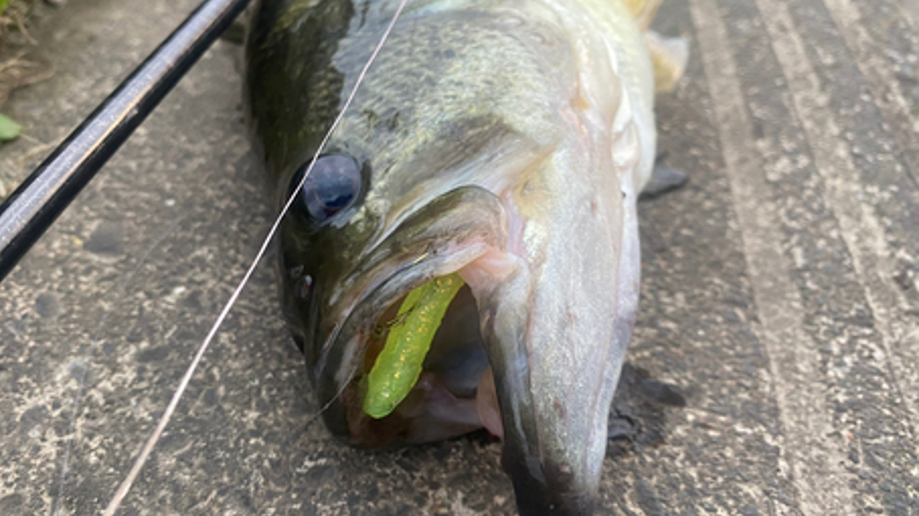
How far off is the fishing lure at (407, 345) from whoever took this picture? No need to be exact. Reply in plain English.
Approximately 18 cm.
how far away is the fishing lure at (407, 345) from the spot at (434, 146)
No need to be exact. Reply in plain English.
Around 5 cm, point to point.
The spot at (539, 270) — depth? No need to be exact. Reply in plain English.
Its depth is about 18 cm.
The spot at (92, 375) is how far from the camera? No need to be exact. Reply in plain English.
I'd say 23 cm.
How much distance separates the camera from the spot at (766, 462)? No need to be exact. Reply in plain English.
22 cm, roughly.
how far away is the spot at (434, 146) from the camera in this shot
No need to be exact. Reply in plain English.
The depth is 20 cm.
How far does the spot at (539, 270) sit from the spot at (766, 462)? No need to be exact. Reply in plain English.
Around 9 cm, point to point.
